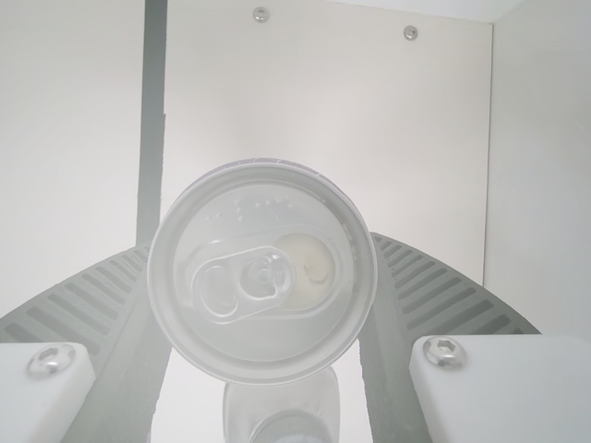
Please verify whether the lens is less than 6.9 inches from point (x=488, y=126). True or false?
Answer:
false
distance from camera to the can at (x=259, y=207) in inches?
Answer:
3.5
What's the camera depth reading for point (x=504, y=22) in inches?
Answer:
13.2
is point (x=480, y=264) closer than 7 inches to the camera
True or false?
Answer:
false
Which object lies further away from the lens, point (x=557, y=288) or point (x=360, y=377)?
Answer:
point (x=360, y=377)
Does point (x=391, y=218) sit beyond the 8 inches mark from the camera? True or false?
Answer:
true
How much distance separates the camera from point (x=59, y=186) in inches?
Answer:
11.6
